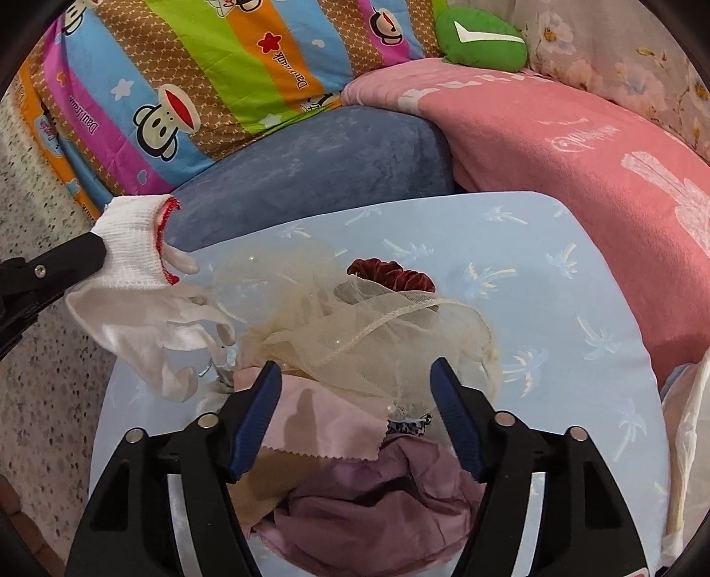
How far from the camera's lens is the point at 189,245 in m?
0.436

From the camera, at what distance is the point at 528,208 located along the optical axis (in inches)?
10.53

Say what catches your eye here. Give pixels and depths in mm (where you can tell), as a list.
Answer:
- glove [142,284]: 98 mm
- pink cloth [319,421]: 130 mm
- white plastic bag [685,435]
- dark red scrunchie [390,277]: 221 mm
- mauve cloth [377,501]: 112 mm

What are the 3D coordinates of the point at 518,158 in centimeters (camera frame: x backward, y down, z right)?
(-34.0, -22.2, 25.7)

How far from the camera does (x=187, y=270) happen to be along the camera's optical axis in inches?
5.23

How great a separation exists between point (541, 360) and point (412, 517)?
0.479ft

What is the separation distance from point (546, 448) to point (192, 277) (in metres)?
0.428

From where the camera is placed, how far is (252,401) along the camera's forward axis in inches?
3.29

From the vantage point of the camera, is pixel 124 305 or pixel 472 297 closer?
pixel 124 305

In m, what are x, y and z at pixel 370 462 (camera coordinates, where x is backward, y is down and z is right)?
(-0.126, 0.086, 0.007)

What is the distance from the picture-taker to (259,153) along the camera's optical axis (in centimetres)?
62.8

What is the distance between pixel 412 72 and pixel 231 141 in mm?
586

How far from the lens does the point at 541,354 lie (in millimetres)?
175

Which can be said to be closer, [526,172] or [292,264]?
[292,264]

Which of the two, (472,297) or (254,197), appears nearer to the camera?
(472,297)

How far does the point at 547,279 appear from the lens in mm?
209

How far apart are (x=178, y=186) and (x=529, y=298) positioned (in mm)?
878

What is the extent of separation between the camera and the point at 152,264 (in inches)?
3.92
